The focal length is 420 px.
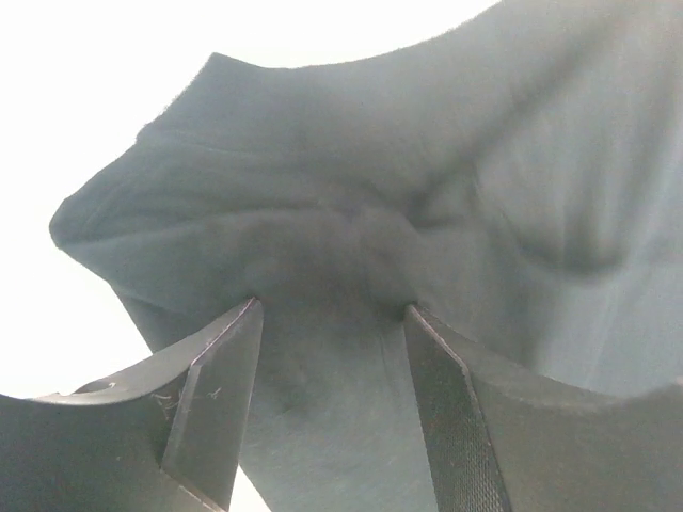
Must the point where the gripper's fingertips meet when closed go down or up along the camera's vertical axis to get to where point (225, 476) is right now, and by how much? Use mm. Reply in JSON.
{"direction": "down", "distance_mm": 39}

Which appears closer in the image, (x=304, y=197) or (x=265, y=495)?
(x=304, y=197)

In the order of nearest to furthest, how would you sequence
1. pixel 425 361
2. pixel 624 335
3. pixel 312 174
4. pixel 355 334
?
pixel 425 361 < pixel 312 174 < pixel 355 334 < pixel 624 335

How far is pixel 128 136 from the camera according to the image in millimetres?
132

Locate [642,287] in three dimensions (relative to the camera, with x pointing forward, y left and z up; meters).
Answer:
(0.179, -0.134, -0.012)

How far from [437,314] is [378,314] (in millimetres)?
24

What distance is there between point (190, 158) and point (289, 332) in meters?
0.07

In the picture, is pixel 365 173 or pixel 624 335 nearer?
pixel 365 173

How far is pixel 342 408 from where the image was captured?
0.18 metres

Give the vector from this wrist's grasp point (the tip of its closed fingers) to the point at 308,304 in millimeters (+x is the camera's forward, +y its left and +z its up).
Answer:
(11, 8, 1)

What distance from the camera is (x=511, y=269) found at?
6.57 inches

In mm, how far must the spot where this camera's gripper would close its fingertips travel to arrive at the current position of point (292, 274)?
19

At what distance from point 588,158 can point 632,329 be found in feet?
0.28

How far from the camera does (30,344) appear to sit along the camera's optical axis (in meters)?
0.15

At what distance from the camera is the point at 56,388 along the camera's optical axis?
157 mm

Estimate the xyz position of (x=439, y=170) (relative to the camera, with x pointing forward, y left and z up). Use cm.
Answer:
(14.8, -3.8, 3.2)

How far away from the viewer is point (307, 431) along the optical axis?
0.18 meters

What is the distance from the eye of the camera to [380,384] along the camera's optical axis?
177mm

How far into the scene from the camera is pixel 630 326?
0.19 metres

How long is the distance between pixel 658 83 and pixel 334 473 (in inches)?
7.94

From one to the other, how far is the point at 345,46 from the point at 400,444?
162mm

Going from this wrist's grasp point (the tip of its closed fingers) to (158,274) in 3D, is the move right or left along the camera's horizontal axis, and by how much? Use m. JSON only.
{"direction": "left", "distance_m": 0.061}

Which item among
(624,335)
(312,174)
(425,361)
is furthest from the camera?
(624,335)

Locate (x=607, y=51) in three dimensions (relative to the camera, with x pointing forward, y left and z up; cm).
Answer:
(14.3, -9.5, 7.2)

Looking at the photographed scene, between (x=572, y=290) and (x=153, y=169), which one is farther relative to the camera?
(x=572, y=290)

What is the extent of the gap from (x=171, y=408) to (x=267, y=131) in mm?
94

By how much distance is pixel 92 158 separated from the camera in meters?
0.13
